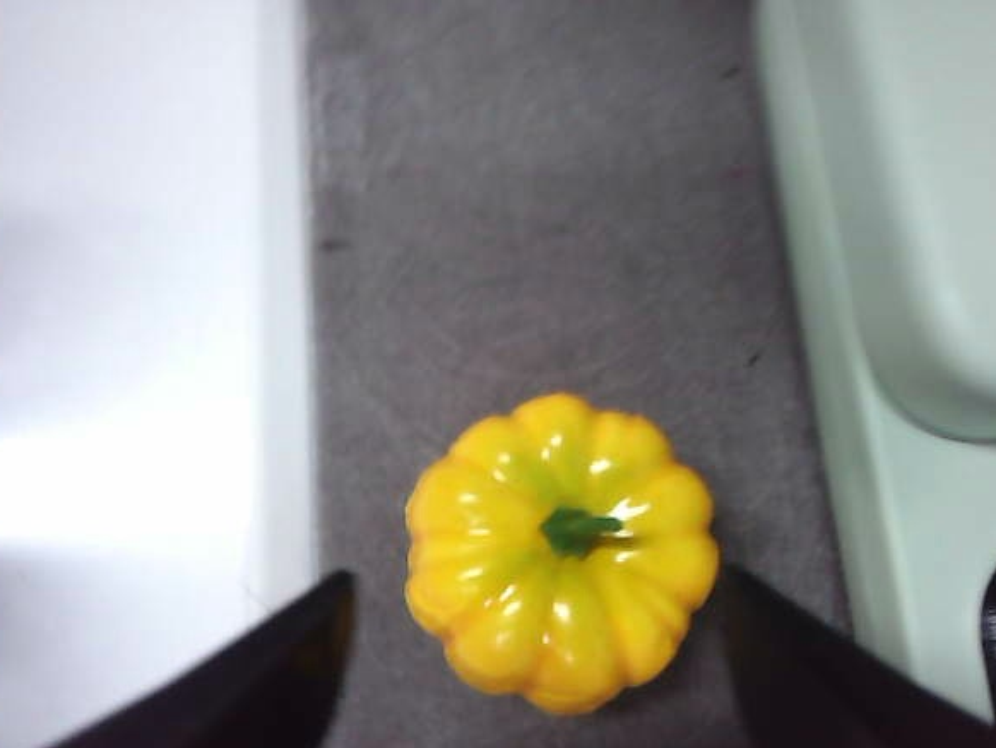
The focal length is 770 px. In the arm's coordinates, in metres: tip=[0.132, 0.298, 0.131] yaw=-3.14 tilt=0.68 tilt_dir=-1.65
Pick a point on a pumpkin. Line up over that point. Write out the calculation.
Pumpkin: pixel (562, 548)
Going straight down, the gripper lands at: (521, 610)
Offset right in the picture ≈ 0.009 m
Offset up in the picture ≈ 0.015 m
Picture right, in the arm's axes = (cos(yaw), sin(yaw)) = (cos(-3.14), sin(-3.14)) = (-1.000, -0.002)
Picture up, in the arm's axes = (-sin(yaw), cos(yaw)) = (0.002, -1.000)
Move = offset right × picture right + offset up × picture up = 0.009 × (-1.000, -0.002) + 0.015 × (0.002, -1.000) = (-0.009, -0.015) m
Target = tip + move = (0.132, 0.298) + (-0.009, -0.015) = (0.123, 0.283) m
Length of the move = √((-0.009)² + (-0.015)²) = 0.017 m
Lined up before the move (within 0.02 m)? 0.017 < 0.02, so yes
